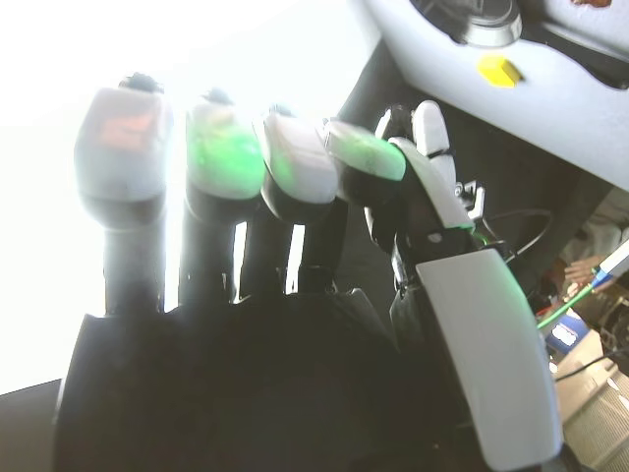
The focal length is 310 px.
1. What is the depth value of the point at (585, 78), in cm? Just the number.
35.1
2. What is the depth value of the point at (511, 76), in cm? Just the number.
42.1
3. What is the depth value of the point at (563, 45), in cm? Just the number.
32.1
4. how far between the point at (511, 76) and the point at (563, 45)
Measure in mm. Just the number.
101
